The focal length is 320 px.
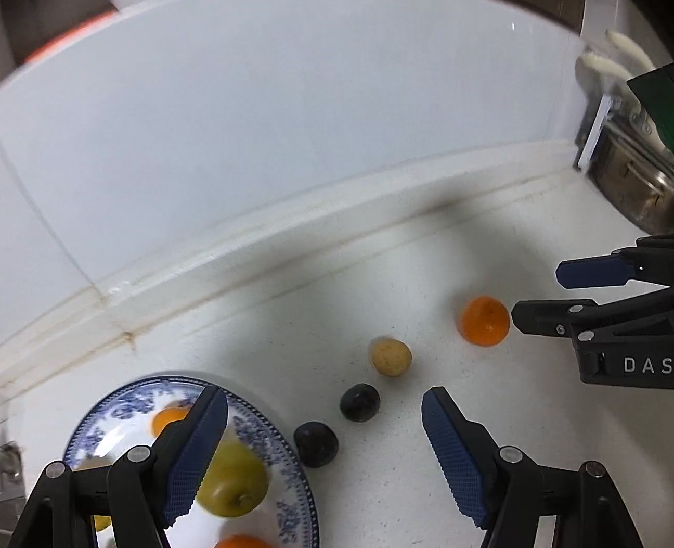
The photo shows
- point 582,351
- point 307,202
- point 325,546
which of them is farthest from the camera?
point 307,202

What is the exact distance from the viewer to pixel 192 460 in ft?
0.24

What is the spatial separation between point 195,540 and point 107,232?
23.4 cm

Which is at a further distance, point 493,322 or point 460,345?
point 460,345

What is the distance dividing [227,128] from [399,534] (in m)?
0.30

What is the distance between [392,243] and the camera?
1.045ft

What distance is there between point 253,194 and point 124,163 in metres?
0.11

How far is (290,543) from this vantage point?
0.469 ft

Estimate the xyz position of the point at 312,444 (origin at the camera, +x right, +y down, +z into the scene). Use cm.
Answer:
(-1.5, 10.4, 17.6)

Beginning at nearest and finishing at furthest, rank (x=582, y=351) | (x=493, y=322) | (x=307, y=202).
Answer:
(x=582, y=351) < (x=493, y=322) < (x=307, y=202)

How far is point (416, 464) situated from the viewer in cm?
18.5

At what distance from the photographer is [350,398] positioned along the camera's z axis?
19.7 cm

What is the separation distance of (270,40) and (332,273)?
0.20 meters

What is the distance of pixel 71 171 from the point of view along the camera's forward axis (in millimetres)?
151

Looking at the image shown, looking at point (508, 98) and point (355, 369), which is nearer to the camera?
point (355, 369)

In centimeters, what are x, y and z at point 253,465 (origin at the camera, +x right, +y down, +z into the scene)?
(-4.8, 11.1, 15.7)

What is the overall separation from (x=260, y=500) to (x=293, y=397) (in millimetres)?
82

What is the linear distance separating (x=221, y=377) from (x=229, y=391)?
0.03 m

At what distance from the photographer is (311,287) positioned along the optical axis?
0.28 m

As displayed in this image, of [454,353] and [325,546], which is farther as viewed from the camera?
[454,353]

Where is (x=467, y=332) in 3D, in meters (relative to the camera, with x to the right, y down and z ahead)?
(0.102, 0.044, 0.233)

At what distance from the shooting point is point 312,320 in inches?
10.31

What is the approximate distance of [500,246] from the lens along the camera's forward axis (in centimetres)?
31.7
